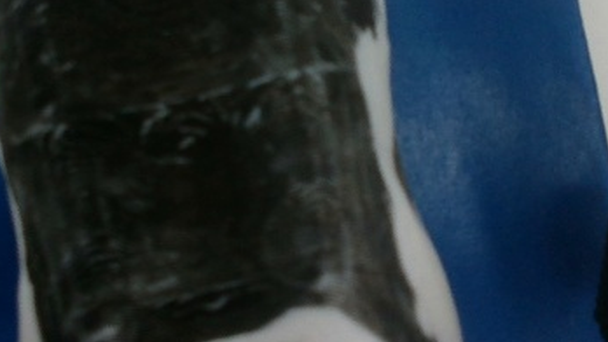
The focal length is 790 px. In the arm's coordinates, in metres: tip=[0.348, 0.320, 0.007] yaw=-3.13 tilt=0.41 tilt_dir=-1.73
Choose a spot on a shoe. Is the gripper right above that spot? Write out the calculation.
Shoe: at (173, 140)
Going straight down, the gripper lands at: (297, 269)
Offset right in the image ≈ -0.017 m
Offset up in the image ≈ 0.021 m
Image right, in the arm's axes = (cos(yaw), sin(yaw)) = (cos(-3.13), sin(-3.13)) = (-1.000, -0.012)
Image up, in the arm's axes = (-sin(yaw), cos(yaw)) = (0.012, -1.000)
Move = offset right × image right + offset up × image up = -0.017 × (-1.000, -0.012) + 0.021 × (0.012, -1.000) = (0.017, -0.021) m
Target = tip + move = (0.348, 0.320) + (0.017, -0.021) = (0.365, 0.299) m
Length of the move = √(0.017² + (-0.021)²) = 0.027 m
Lined up (within 0.02 m)? 0.027 ≥ 0.02, so no
